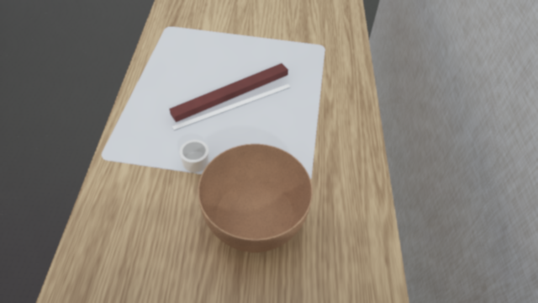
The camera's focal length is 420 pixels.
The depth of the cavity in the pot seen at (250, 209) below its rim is 8.4 centimetres.
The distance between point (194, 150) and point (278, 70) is 28.5 centimetres.
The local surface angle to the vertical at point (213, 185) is 19°.
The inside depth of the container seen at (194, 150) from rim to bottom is 2.8 centimetres.
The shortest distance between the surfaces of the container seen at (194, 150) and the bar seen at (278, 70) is 8.6 centimetres.
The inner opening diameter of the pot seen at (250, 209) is 18.1 centimetres.
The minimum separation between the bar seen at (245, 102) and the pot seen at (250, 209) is 16.5 centimetres.
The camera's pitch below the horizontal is 51°.
